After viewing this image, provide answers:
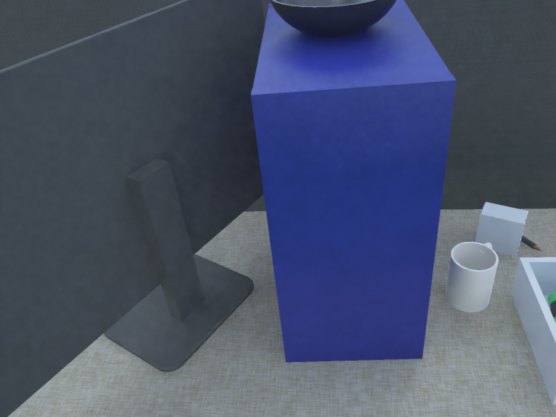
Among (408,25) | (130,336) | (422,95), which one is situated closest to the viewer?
(422,95)

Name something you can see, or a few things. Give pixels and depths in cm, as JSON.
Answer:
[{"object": "bowl", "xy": [332, 15], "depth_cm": 55.9}, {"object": "mug", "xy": [469, 282], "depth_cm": 75.0}, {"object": "box", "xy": [501, 228], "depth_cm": 85.6}, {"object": "monitor", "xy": [120, 190], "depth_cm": 66.3}]

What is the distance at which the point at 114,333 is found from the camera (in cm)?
80.2

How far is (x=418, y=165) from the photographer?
53.4 centimetres

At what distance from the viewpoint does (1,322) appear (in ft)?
1.877

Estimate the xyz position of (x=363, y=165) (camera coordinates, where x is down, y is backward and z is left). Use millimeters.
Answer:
(-46, -537, -92)

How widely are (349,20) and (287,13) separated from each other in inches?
2.90

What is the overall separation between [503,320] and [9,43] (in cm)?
110.2

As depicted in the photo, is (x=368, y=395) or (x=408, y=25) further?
(x=368, y=395)

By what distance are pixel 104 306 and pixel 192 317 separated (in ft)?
0.530

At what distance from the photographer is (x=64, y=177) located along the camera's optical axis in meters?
0.589

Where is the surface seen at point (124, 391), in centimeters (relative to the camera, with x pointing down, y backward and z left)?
(26.4, -72.5, 22.2)

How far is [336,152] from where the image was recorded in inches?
20.82

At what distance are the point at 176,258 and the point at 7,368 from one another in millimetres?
258

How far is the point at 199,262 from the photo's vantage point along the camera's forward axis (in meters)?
0.923

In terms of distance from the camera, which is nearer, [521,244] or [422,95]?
[422,95]

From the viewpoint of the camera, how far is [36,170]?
1.826ft

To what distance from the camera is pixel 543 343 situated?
26.60 inches
